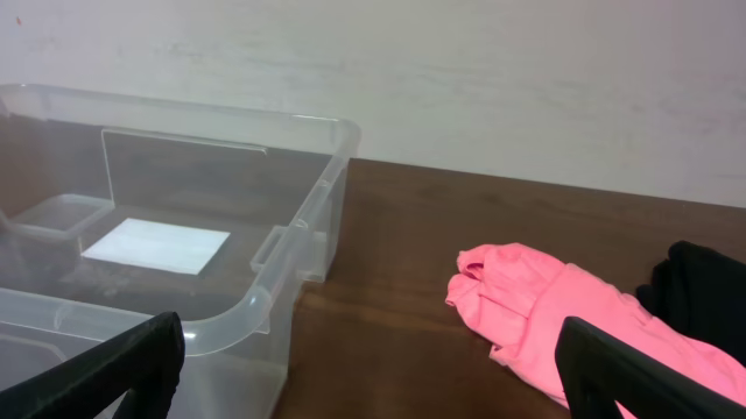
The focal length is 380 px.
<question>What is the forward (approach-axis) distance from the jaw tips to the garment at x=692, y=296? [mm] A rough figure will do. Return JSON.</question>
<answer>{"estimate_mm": 182}</answer>
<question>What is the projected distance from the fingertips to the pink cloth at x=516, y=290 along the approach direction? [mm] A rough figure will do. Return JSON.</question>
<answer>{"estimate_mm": 175}</answer>
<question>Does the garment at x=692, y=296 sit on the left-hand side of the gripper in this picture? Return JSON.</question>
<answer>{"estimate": false}</answer>
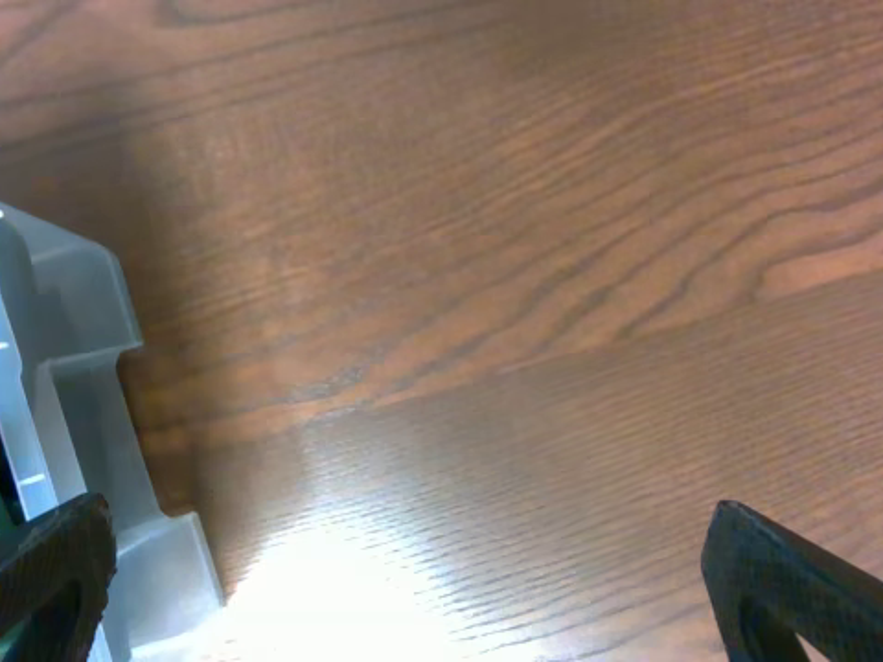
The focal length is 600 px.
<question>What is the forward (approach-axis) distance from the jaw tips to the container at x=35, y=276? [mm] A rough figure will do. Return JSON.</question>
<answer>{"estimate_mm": 180}</answer>
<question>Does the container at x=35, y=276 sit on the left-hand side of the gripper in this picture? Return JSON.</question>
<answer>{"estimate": true}</answer>
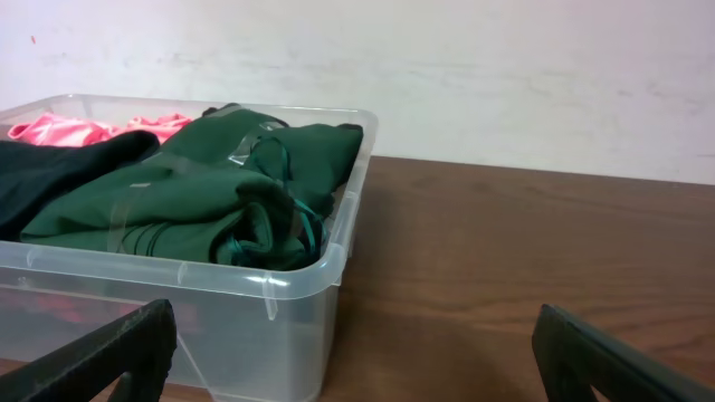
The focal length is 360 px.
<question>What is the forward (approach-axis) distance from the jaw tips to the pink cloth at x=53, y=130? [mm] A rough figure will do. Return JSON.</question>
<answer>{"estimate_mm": 263}</answer>
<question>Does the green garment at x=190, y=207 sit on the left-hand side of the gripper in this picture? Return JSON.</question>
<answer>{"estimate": true}</answer>
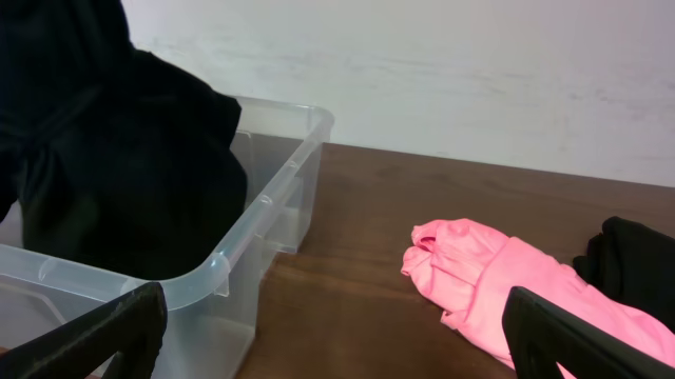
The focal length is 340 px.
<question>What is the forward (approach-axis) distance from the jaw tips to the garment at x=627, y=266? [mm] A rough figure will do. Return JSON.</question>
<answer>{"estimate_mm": 182}</answer>
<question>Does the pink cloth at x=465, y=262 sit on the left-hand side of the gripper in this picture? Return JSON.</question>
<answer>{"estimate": false}</answer>
